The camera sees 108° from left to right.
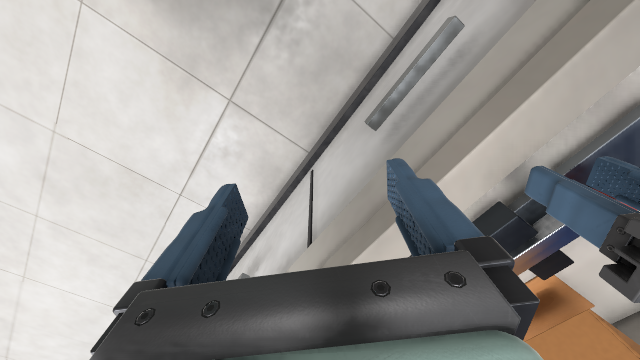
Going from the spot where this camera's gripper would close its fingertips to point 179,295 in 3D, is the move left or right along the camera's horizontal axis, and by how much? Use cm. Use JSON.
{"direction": "left", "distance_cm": 3.5}

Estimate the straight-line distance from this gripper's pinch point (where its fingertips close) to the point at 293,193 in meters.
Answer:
0.942

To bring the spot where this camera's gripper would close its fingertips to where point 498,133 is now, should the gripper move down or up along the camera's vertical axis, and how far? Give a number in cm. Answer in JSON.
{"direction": "up", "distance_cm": 4.8}

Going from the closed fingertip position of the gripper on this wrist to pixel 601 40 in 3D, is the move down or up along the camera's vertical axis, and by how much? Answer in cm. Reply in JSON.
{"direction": "up", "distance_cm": 11.1}

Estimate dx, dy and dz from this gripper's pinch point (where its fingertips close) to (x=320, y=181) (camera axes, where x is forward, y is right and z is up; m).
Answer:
(0.681, 0.006, 0.001)

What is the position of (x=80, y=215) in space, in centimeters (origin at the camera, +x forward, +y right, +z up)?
(131.6, -134.4, -19.9)

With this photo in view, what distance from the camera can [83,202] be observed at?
1277 mm

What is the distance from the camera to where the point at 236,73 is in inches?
38.99

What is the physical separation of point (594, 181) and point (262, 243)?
1.046 meters

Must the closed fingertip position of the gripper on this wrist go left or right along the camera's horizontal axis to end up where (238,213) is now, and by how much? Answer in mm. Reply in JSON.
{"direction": "left", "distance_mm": 46}

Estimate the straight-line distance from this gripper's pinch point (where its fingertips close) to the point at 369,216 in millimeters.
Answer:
187

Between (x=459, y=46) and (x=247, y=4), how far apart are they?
778 mm

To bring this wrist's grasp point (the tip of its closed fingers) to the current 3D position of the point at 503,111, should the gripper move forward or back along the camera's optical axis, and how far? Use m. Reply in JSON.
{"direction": "forward", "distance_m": 0.057}

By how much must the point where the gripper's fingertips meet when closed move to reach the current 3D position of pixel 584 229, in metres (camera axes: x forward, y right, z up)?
(0.015, 0.194, -0.029)

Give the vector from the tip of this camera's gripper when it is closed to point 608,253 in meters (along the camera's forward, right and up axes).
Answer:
(0.001, 0.194, -0.042)

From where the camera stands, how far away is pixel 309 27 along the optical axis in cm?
91.8

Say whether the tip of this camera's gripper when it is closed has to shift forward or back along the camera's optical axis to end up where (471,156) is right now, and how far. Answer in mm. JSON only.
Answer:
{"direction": "forward", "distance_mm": 65}

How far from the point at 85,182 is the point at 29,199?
35.9cm

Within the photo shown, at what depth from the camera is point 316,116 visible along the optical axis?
107.9 centimetres

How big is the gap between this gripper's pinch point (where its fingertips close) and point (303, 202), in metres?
0.727
